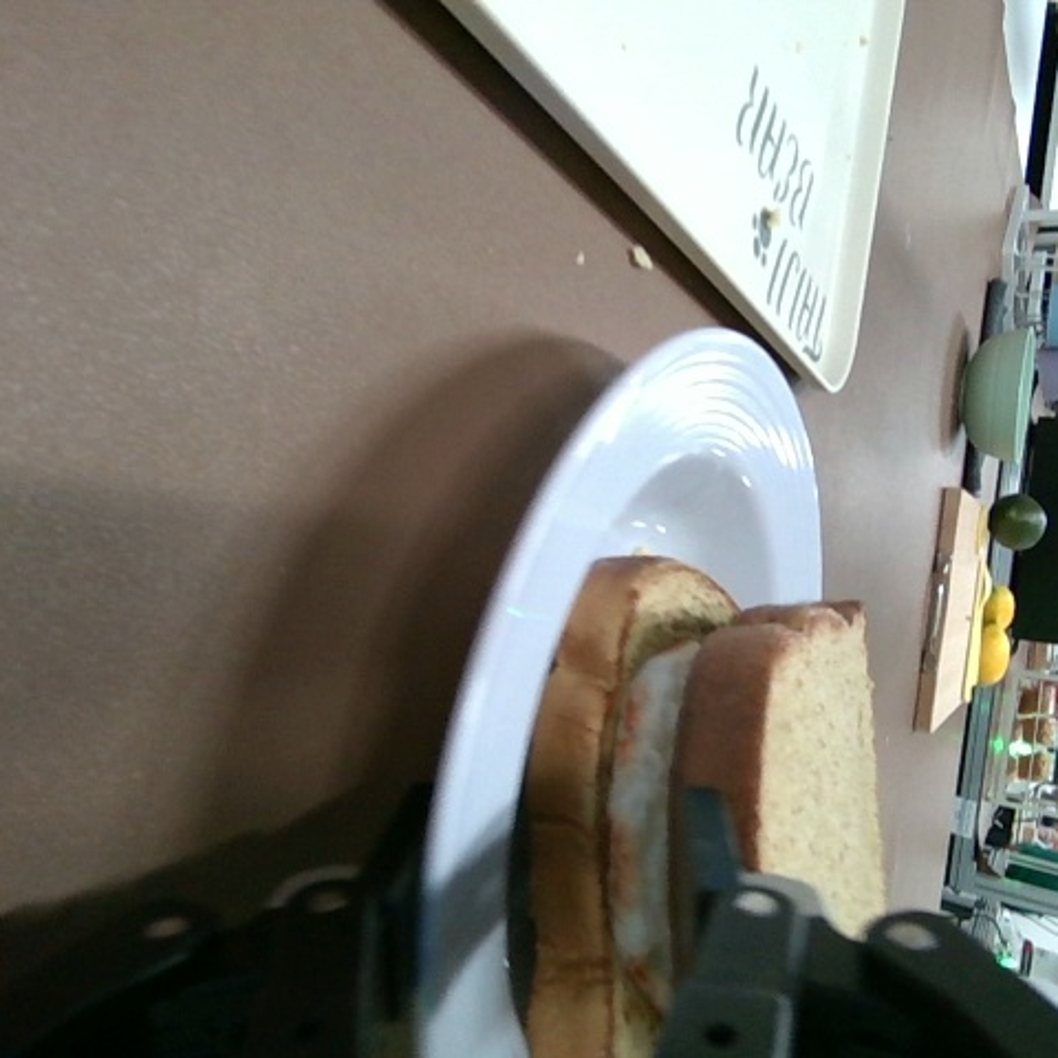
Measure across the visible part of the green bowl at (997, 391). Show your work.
Physical size ≈ 11.8 cm
Opposite edges: (990, 456), (1002, 333)
Apparent size = √((1002 − 990)² + (456 − 333)²) = 124 px
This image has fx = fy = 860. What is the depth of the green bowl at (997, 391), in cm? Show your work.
Distance = focal length × physical size ÷ apparent size = 860 × 11.8 ÷ 124 = 81.8 cm
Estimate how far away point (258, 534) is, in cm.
13.5
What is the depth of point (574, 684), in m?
0.193
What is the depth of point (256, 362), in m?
0.131
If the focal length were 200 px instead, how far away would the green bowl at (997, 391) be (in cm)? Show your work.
Distance = focal length × physical size ÷ apparent size = 200 × 11.8 ÷ 124 = 19.0 cm
